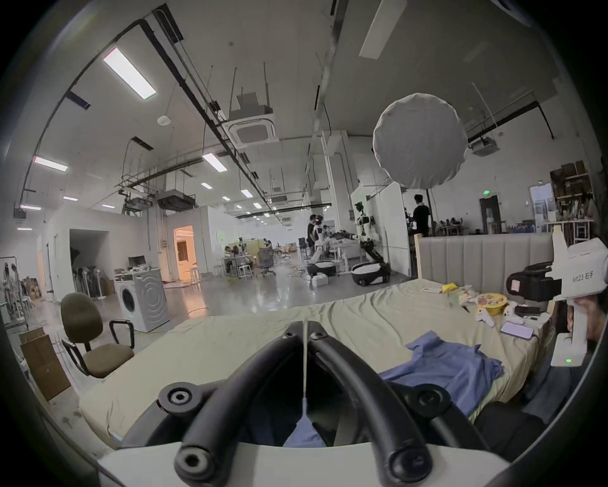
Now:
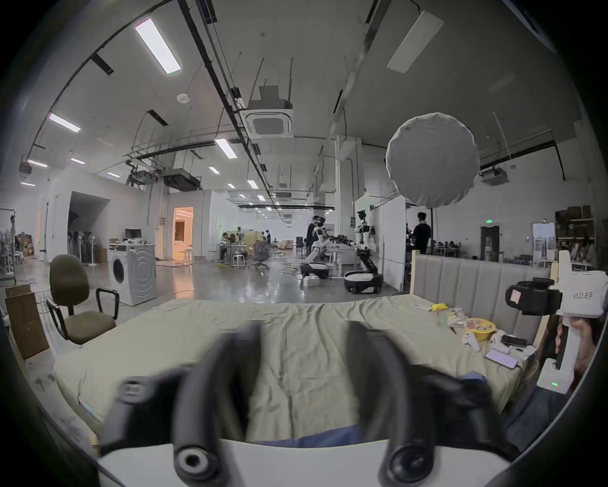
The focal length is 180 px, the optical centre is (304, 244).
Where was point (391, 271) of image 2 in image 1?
[397, 258]
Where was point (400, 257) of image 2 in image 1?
[404, 242]
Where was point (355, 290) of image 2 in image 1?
[364, 282]
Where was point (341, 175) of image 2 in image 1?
[333, 171]
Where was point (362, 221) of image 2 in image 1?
[360, 213]
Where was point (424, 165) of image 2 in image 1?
[412, 149]
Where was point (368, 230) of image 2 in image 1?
[368, 221]
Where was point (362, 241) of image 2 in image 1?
[364, 233]
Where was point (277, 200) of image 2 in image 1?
[274, 205]
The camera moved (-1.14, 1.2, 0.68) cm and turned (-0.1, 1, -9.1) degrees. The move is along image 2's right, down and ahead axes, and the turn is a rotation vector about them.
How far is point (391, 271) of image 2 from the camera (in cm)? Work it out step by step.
Match in image 1: (397, 258)
Lens distortion: too large to triangulate
Estimated depth ~ 327.5 cm
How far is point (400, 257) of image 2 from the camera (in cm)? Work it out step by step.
Match in image 1: (404, 242)
Lens distortion: too large to triangulate
Estimated depth ~ 295.2 cm
